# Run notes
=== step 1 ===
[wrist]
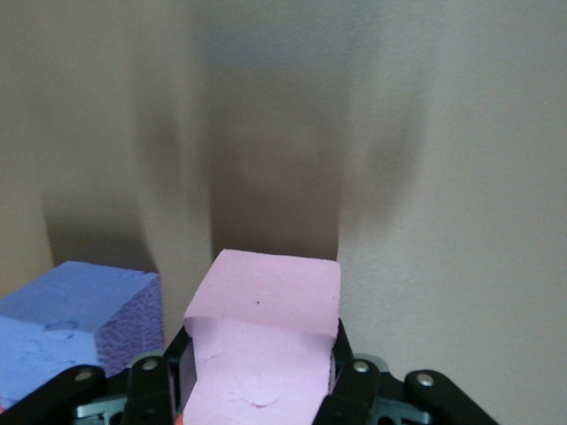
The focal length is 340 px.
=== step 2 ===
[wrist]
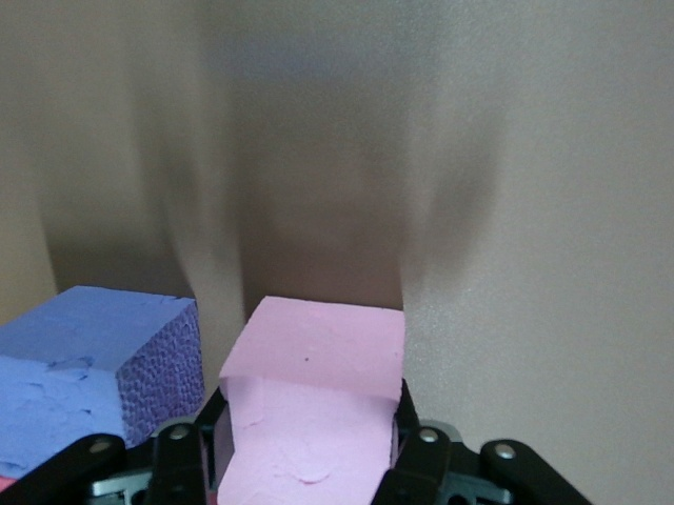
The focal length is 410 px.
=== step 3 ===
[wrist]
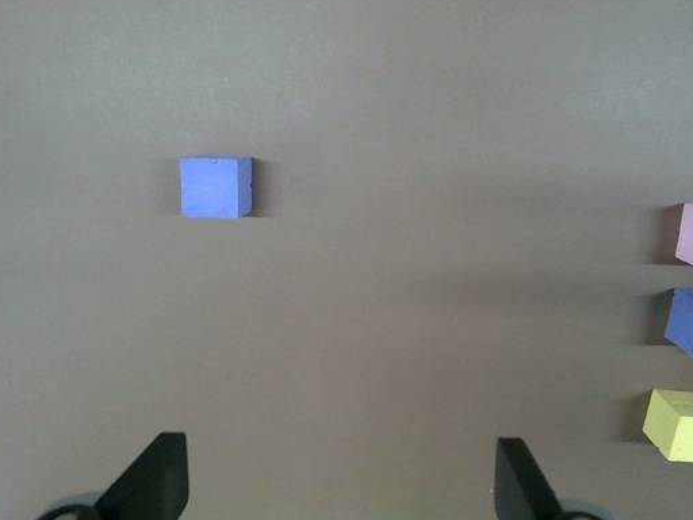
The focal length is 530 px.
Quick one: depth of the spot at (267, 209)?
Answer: The camera is 59.6 centimetres from the spot at (267, 209).
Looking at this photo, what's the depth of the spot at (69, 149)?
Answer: The spot at (69, 149) sits about 59.4 centimetres away.
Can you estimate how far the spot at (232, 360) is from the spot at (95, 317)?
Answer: Around 17.1 centimetres, point to point.
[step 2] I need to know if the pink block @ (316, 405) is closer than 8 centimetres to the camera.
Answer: nope
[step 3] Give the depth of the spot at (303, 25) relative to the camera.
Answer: 54.6 centimetres or so.
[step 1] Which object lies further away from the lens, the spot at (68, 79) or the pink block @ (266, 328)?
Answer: The spot at (68, 79) is the farther one.
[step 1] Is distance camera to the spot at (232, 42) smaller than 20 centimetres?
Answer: yep
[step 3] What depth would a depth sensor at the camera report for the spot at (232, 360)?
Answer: It's 64.5 centimetres away.
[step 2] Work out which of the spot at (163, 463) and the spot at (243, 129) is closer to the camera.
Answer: The spot at (163, 463) is nearer.
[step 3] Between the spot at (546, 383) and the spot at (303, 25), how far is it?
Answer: I get 49.5 centimetres.
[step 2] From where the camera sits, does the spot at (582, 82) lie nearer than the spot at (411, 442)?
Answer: nope
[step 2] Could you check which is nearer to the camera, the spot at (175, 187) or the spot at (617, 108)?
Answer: The spot at (617, 108).
